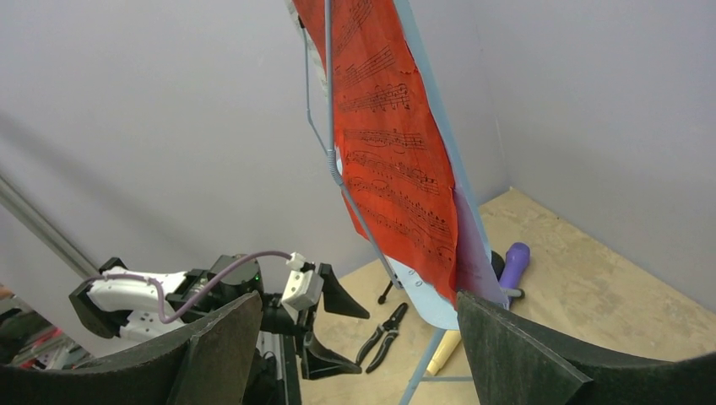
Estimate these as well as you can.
Query: the camera and pixel column 137, row 66 more than 40 cm apart?
Result: yes
Query: Measure the straight-line distance from pixel column 627, row 57 to pixel column 654, row 325.
Result: ~42.7 cm
Query: How long would a straight line from pixel column 559, row 110 to pixel column 137, row 66 be?
Result: ~83.6 cm
Query: For this image, determine the depth of pixel column 401, row 306.
Result: ~82.8 cm
Query: Check whether pixel column 654, row 325 lies at a greater depth than pixel column 559, row 110.
Result: no
Query: Has pixel column 610, row 167 got more than 50 cm of space between it and the camera?
Result: yes
